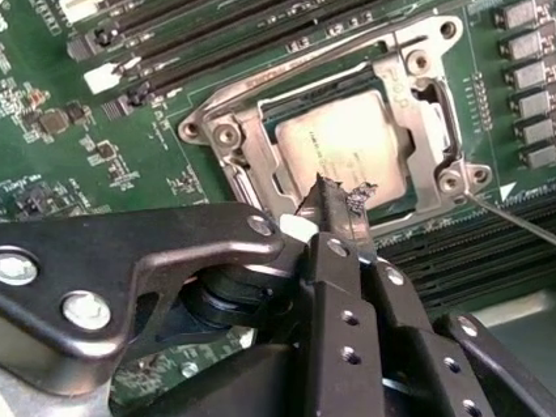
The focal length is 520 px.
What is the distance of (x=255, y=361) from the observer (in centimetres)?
8.1

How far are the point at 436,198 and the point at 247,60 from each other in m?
0.082

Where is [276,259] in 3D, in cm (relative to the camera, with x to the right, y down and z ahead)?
(0.0, 1.1, 11.3)

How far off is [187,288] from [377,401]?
0.050 meters

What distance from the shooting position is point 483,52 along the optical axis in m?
0.178

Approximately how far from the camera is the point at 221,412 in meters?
0.068

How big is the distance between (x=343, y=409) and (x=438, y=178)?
138mm

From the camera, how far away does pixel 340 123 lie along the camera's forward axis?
180mm

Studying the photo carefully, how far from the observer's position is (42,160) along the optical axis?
195 millimetres

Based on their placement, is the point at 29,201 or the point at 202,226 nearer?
the point at 202,226

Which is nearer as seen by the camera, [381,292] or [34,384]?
[34,384]

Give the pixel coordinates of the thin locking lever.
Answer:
(555, 237)

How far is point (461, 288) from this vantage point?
0.218 metres

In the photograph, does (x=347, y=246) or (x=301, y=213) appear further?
(x=301, y=213)

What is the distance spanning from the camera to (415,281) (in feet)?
0.706

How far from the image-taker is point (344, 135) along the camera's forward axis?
18.2 cm

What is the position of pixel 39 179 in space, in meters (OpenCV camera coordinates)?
(-0.090, -0.011, 0.198)

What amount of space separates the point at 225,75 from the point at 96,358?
13.1 centimetres

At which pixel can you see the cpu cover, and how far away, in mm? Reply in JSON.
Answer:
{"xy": [230, 133], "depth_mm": 184}
